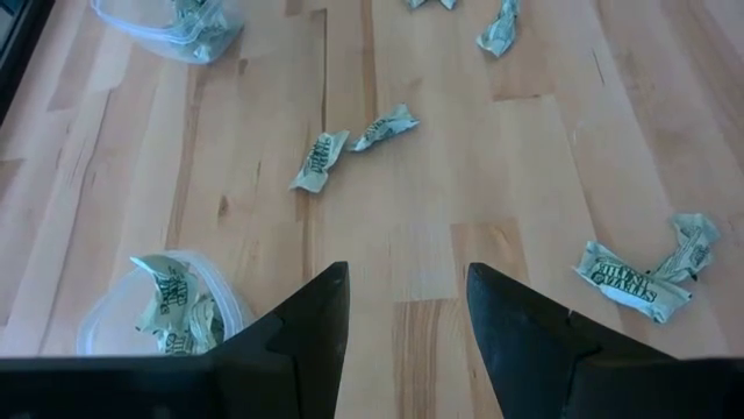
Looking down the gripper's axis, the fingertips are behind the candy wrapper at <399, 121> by 19.0cm.
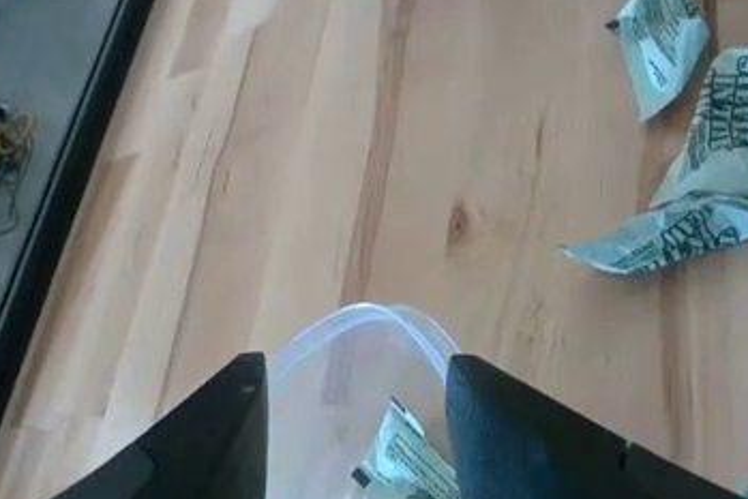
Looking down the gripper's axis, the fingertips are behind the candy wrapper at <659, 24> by 14.1cm.
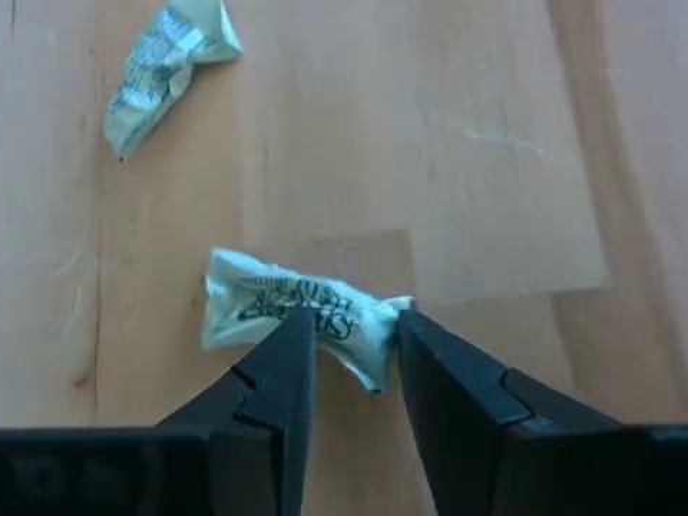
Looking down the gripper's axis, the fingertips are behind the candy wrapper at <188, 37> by 5.0cm.
